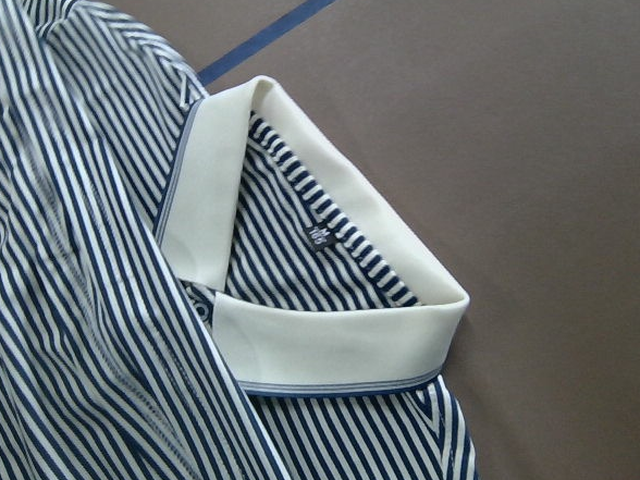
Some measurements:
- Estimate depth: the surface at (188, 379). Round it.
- Maybe 0.26 meters.
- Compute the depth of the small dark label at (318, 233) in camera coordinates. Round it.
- Estimated at 0.26 meters.
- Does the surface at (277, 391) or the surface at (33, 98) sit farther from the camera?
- The surface at (33, 98).
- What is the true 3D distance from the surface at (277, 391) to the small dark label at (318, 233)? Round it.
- I'd say 0.08 meters.
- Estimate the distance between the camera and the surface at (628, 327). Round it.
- The surface at (628, 327) sits about 0.24 meters away.
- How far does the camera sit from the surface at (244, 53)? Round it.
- The surface at (244, 53) sits about 0.29 meters away.
